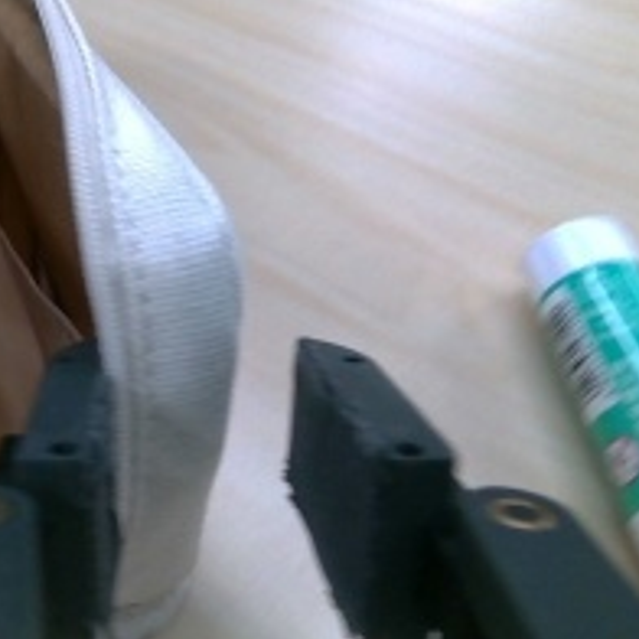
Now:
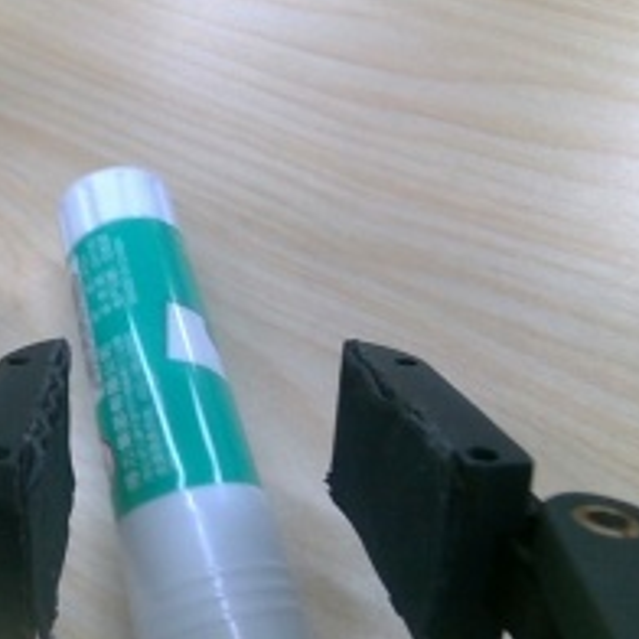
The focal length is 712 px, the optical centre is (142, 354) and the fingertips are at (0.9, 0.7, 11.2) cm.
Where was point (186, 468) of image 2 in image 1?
out of view
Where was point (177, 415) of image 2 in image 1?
out of view
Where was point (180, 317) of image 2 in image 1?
out of view
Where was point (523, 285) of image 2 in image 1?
out of view
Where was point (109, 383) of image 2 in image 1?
[628, 392]
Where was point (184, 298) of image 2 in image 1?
out of view
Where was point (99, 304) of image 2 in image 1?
[603, 329]
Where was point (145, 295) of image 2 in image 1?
out of view
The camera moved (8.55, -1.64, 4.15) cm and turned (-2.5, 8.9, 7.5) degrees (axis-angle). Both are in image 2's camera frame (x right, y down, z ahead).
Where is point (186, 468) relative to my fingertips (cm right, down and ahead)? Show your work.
In image 1: out of view, so can't triangulate
Estimated depth: about 11.3 cm
Right of the camera = (x - centre x) * depth / focal length = (186 - 142) * 11.3 / 712 = 0.7 cm
Down from the camera = (y - centre y) * depth / focal length = (468 - 354) * 11.3 / 712 = 1.8 cm
From the fingertips = (right, down, depth) - fingertips = (0.7, 1.8, 11.3) - (0.9, 0.7, 11.2) = (-0.2, 1.1, 0.1) cm
Between the fingers? maybe
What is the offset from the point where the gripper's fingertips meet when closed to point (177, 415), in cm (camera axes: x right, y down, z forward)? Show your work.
In image 1: out of view, so can't triangulate
Estimated depth: about 11.8 cm
Right of the camera = (x - centre x) * depth / focal length = (177 - 142) * 11.8 / 712 = 0.6 cm
Down from the camera = (y - centre y) * depth / focal length = (415 - 354) * 11.8 / 712 = 1.0 cm
From the fingertips = (right, down, depth) - fingertips = (0.6, 1.0, 11.8) - (0.9, 0.7, 11.2) = (-0.3, 0.3, 0.6) cm
Between the fingers? yes
